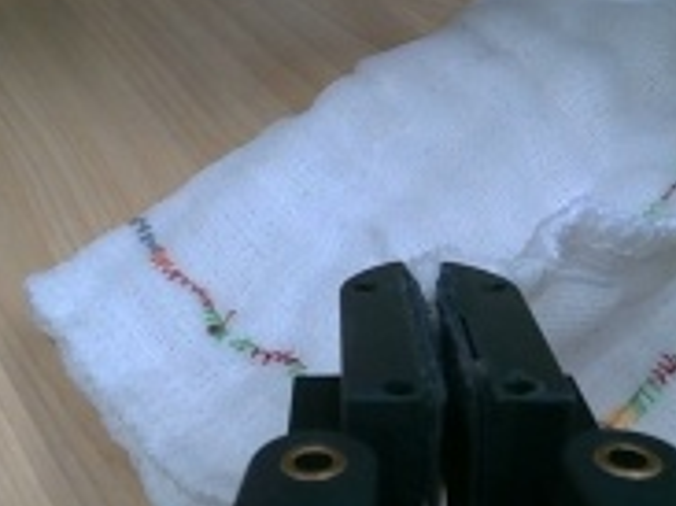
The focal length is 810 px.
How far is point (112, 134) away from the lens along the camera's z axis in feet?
0.725

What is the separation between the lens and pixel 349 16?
0.849 feet

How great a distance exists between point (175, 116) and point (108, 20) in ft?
0.150

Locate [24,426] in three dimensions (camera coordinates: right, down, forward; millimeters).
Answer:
(-67, 37, 171)

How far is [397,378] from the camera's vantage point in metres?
0.078

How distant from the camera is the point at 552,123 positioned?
0.213 meters

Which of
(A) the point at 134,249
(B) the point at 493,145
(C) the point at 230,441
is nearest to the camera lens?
(C) the point at 230,441

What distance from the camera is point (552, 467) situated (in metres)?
0.075

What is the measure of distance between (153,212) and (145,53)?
0.069 meters

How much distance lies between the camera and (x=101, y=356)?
0.563 ft

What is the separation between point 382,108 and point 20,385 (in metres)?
0.111

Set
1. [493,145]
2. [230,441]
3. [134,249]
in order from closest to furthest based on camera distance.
[230,441]
[134,249]
[493,145]

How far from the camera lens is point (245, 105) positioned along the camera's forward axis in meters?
0.232

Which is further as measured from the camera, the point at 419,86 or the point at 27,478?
the point at 419,86

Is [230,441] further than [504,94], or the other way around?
[504,94]

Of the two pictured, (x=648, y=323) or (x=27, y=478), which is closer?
(x=27, y=478)

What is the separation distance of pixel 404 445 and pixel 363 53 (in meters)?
0.191

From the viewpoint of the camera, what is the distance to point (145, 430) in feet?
0.534

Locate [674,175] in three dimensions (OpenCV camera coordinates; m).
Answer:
(0.089, -0.020, 0.209)

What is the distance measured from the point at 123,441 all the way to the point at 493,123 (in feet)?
0.396

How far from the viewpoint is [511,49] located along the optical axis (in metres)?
0.226

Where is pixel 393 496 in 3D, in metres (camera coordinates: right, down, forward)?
(0.005, 0.023, 0.075)

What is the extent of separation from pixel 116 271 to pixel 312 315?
0.150ft
